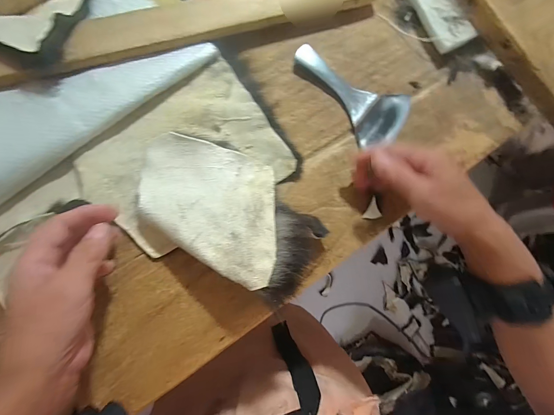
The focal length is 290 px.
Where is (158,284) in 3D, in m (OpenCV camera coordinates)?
(-0.114, 0.074, 0.278)

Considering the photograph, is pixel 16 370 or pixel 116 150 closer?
pixel 16 370

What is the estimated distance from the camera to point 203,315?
10.95 inches

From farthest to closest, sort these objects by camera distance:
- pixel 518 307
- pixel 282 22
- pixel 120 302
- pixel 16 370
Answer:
pixel 282 22 > pixel 120 302 > pixel 518 307 > pixel 16 370

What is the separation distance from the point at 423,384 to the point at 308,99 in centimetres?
126.6

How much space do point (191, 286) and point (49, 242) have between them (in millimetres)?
121

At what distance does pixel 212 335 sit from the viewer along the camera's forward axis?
0.911ft

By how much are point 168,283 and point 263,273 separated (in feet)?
0.33

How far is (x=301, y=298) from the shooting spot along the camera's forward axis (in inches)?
47.63

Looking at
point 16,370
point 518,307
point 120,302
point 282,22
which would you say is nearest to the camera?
point 16,370

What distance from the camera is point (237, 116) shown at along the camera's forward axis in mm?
298

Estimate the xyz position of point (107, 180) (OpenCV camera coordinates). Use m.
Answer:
(-0.158, -0.025, 0.272)

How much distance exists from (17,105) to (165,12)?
0.16 meters

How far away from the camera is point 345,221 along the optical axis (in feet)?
1.01

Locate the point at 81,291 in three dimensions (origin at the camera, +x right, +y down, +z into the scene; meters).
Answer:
(-0.130, 0.055, 0.192)

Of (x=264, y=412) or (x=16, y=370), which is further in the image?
(x=264, y=412)

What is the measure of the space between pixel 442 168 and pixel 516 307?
0.425 ft

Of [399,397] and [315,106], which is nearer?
[315,106]

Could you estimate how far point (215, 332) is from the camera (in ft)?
0.91

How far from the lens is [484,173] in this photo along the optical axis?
146.2 centimetres

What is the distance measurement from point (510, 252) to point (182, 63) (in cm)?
34.1

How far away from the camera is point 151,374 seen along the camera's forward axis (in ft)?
0.87

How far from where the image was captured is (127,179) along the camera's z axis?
28.0 centimetres
